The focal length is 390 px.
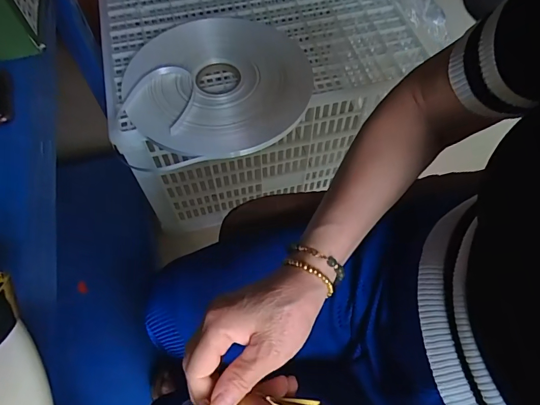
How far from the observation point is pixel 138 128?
706 millimetres

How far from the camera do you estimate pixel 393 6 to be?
0.896m

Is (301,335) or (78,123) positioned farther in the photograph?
(78,123)

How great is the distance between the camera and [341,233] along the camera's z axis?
0.980ft

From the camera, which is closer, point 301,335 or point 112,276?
point 301,335

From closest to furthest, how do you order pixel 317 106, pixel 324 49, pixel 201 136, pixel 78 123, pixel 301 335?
pixel 301 335 < pixel 201 136 < pixel 317 106 < pixel 324 49 < pixel 78 123

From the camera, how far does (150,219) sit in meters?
1.004

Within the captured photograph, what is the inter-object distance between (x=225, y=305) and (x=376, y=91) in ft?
2.052

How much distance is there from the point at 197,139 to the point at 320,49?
36.2cm

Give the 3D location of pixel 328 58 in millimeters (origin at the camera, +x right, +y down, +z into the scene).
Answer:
(125, -309, 829)

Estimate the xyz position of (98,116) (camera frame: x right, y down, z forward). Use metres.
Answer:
(-0.453, -0.229, 1.027)

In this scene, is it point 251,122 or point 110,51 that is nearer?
point 251,122

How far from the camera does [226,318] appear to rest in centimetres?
26.4

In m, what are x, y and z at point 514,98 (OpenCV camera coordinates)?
(0.164, -0.069, 0.259)

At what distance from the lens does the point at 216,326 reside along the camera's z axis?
0.263 m

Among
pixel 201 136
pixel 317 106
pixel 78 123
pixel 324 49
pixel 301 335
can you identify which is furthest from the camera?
pixel 78 123

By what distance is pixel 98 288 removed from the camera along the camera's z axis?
0.871 m

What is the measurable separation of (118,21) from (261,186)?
516 millimetres

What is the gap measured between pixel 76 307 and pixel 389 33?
0.899 meters

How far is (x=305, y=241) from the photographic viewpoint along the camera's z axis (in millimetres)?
297

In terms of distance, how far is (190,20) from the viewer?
2.983 feet

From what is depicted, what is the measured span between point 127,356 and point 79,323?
122 mm

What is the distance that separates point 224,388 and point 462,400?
0.598 ft
